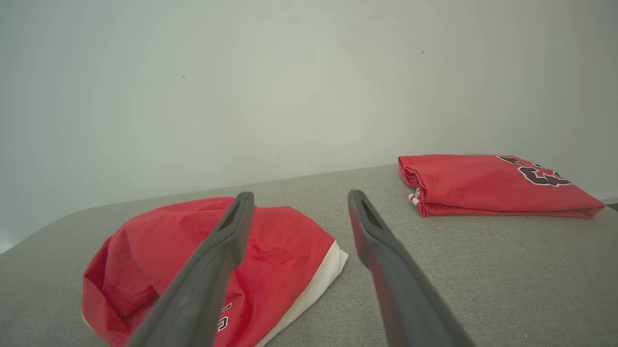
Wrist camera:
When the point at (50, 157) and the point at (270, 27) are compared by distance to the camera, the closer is the point at (270, 27).
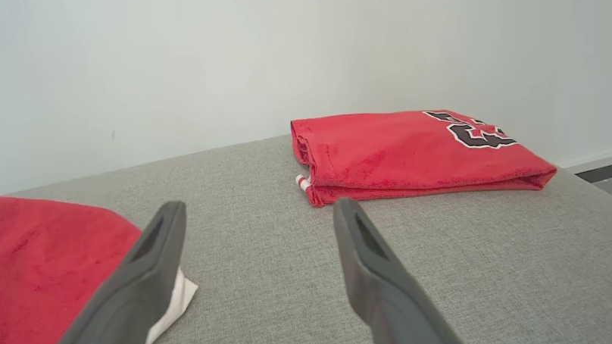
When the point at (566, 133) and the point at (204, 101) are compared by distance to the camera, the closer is the point at (204, 101).
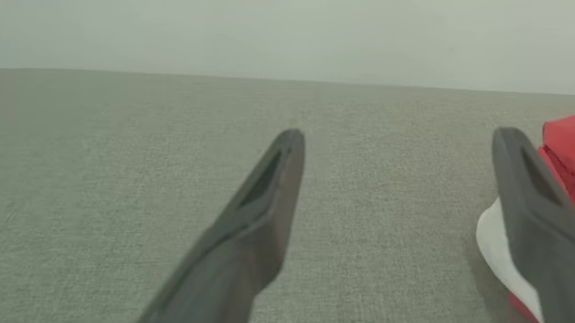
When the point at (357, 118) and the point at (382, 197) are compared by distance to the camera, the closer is the point at (382, 197).
